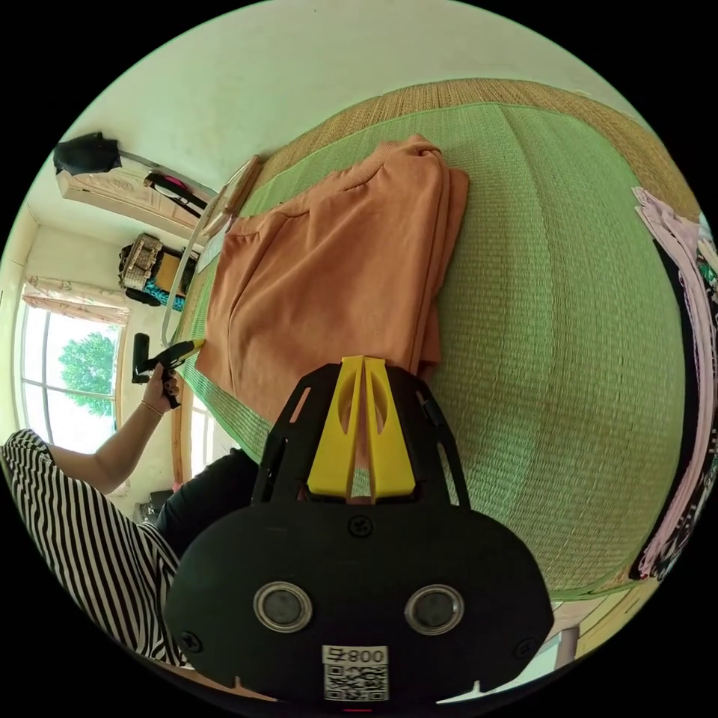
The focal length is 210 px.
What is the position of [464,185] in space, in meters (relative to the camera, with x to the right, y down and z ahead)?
(0.115, -0.202, 0.170)

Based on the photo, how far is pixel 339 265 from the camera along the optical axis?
0.222 meters

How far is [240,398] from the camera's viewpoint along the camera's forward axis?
28.1 cm

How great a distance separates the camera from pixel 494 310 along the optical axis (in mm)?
157

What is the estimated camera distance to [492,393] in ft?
0.496

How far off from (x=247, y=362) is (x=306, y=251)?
0.174 meters

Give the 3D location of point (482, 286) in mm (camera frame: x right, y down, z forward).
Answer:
(109, -70, 166)

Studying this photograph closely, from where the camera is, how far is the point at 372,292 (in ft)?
0.647

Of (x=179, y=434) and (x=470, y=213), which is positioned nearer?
(x=470, y=213)

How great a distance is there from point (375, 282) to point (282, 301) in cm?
11.7

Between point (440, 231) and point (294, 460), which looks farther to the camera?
point (440, 231)

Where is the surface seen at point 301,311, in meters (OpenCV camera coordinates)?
(-0.070, -0.059, 0.229)

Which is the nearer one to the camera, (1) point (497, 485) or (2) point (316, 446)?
(2) point (316, 446)

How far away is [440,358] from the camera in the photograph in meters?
0.178

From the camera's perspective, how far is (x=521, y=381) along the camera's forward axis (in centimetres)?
13.8

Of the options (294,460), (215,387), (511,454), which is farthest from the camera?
(215,387)

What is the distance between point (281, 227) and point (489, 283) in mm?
344

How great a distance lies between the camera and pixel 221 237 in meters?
0.602

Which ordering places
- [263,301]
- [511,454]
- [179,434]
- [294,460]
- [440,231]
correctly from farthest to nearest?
[179,434] > [263,301] > [440,231] > [511,454] > [294,460]

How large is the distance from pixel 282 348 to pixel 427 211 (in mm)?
215

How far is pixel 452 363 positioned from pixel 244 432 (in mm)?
333

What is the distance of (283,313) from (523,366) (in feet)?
0.827

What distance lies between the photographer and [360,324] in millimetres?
198
